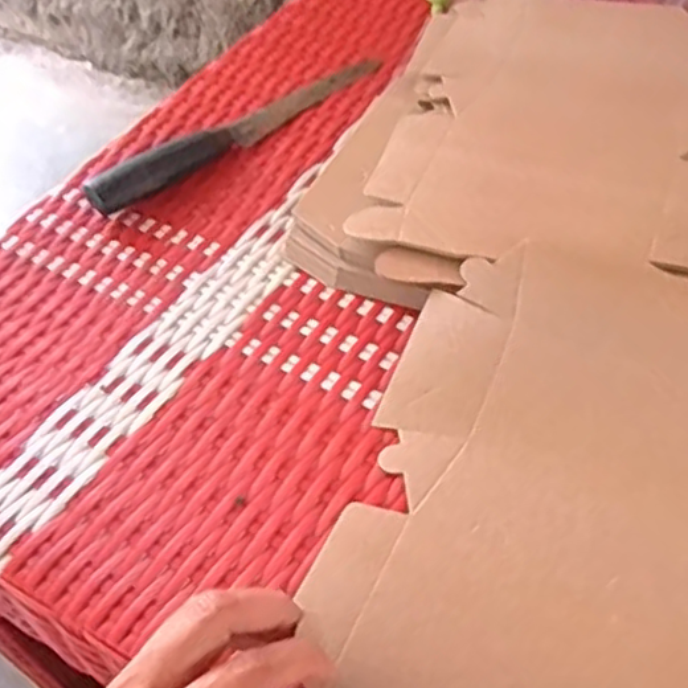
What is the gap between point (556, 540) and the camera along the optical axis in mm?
365

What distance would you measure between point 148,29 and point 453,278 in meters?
1.680

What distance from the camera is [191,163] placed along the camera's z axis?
56.4 cm

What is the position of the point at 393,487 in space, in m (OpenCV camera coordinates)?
(0.025, 0.070, 0.393)

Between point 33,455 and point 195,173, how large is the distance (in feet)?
0.762

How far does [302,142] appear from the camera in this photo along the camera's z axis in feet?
1.925

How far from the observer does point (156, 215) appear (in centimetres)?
54.2

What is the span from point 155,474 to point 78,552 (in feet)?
0.168

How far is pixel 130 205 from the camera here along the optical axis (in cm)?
54.3

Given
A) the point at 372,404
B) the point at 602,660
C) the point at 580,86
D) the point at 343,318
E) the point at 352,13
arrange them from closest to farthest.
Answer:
1. the point at 602,660
2. the point at 372,404
3. the point at 343,318
4. the point at 580,86
5. the point at 352,13

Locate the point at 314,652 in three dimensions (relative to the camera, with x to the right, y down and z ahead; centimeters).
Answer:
(-1.1, 11.5, 29.9)

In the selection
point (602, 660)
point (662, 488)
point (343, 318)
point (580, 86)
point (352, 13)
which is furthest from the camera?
point (352, 13)

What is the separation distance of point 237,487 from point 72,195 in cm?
26.5

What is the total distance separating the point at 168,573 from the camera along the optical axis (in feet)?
1.209

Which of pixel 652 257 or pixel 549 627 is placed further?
pixel 652 257

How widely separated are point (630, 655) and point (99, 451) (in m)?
0.270

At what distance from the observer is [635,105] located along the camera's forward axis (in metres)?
0.529

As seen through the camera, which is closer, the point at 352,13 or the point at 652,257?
the point at 652,257

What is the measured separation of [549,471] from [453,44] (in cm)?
34.8

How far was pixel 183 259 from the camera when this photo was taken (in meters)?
0.516

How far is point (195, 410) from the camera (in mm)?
433

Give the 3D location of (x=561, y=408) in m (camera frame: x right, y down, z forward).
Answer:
(0.110, 0.033, 0.402)

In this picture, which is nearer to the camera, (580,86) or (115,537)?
(115,537)
